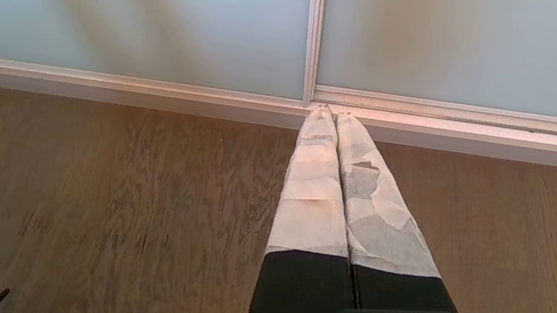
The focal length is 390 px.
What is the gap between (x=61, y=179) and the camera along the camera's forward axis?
0.774 meters

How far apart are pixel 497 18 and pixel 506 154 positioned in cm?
38.6

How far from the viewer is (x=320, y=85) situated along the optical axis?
686mm

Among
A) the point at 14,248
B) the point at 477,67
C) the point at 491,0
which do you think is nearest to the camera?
the point at 491,0

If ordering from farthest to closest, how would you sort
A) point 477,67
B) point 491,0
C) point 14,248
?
point 14,248
point 477,67
point 491,0

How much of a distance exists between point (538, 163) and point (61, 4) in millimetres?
943

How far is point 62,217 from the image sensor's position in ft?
2.437

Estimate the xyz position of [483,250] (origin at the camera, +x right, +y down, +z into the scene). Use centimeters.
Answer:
(39.3, 17.9, 72.1)

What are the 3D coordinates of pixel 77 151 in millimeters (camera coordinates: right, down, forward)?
(-407, -11, 798)

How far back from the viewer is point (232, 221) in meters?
0.741

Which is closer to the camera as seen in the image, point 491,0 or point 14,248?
point 491,0

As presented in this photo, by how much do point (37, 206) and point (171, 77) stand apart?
0.352m

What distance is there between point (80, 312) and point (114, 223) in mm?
157

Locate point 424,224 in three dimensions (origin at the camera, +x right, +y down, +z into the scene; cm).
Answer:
(28.4, 13.2, 74.0)

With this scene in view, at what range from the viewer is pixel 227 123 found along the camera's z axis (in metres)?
0.827

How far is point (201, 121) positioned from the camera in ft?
2.717

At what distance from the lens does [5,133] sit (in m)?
0.815

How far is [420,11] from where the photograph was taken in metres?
0.500

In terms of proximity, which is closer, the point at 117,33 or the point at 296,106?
the point at 117,33

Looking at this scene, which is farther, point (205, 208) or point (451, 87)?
point (205, 208)

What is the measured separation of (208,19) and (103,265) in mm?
469

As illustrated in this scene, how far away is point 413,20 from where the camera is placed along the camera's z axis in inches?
20.33

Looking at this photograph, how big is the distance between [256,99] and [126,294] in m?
0.426
